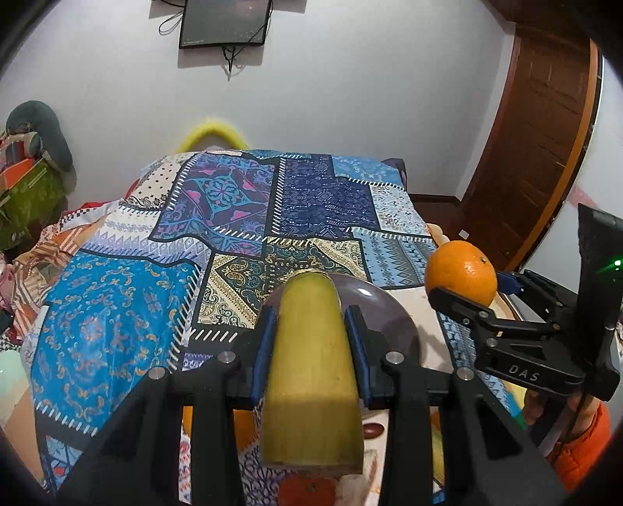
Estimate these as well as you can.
distance from camera to the spot at (381, 262)? In centimetres, please. Digits only. Answer: 38.7
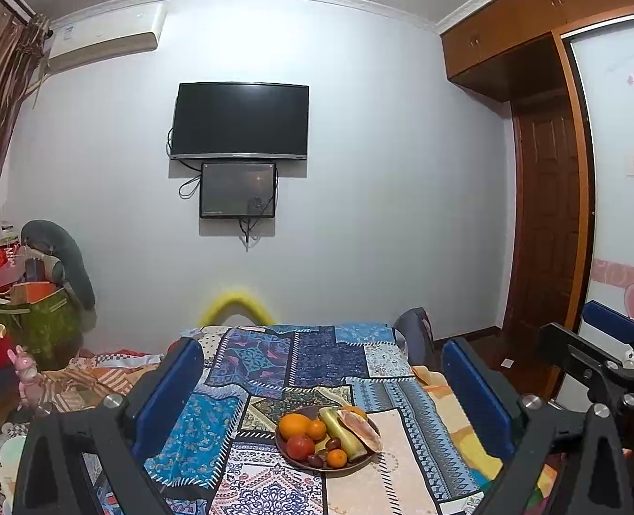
distance from camera to the spot at (234, 174)? In centimetres, please. Digits only. Answer: 137.9
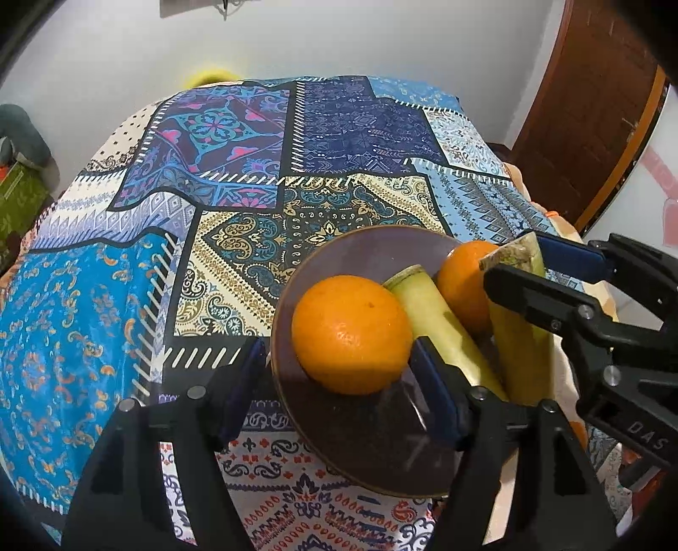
distance from camera to the spot at (548, 361)? In centimetres, please. Digits only. Answer: 9.4
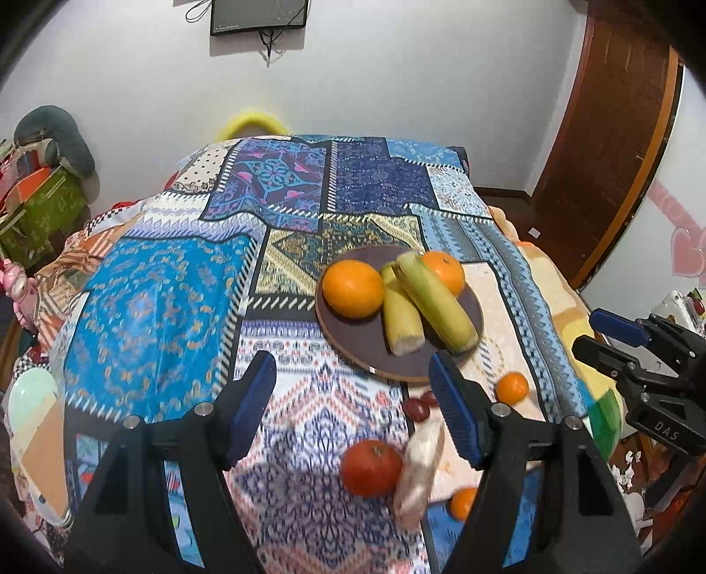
distance from camera to the spot at (413, 131)? In centimetres, please. Digits only. Answer: 130.3
